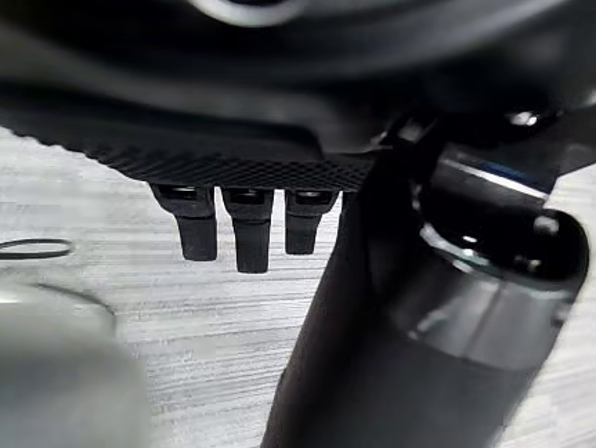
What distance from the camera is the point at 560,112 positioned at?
6.3 cm

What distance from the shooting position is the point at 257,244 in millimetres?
187

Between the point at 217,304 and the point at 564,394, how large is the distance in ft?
2.981

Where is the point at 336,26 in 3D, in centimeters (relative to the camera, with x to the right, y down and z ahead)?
(0.4, -2.2, 5.1)

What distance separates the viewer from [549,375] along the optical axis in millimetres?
961

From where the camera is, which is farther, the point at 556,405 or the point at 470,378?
the point at 556,405

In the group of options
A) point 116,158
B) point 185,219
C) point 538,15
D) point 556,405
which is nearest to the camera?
point 538,15

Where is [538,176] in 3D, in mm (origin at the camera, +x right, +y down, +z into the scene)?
(38, -7, 66)

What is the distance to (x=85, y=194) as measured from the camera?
0.541 m

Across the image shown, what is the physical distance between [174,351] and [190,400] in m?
0.076

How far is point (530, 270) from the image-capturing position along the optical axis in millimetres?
62

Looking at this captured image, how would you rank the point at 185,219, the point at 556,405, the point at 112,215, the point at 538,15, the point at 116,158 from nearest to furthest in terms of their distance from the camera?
the point at 538,15 < the point at 116,158 < the point at 185,219 < the point at 112,215 < the point at 556,405

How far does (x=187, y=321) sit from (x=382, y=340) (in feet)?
1.865

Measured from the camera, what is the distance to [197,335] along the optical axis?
59.6cm

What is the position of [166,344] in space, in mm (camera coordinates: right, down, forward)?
(-184, 171, 574)

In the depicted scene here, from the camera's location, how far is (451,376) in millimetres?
61

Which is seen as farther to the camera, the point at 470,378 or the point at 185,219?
the point at 185,219

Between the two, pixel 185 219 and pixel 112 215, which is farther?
pixel 112 215

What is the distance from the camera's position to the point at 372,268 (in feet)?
0.213

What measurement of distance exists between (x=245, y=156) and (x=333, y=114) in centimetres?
2.2

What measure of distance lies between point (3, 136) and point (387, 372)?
592 millimetres

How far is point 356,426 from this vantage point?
6.9cm
